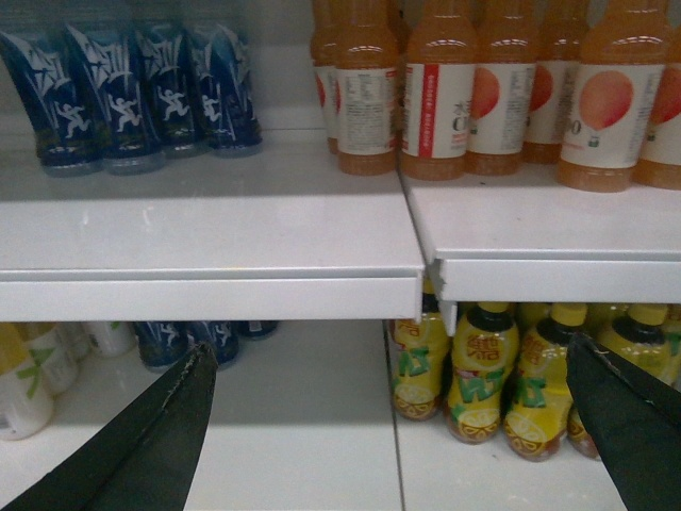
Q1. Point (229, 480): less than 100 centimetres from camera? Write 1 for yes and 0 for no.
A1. 1

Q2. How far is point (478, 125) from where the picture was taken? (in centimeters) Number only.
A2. 41.4

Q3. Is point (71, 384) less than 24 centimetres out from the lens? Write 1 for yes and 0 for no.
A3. 0

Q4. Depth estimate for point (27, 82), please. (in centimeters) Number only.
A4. 43.7

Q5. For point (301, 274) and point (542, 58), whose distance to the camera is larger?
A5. point (542, 58)

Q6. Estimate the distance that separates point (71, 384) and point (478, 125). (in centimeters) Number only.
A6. 63.5

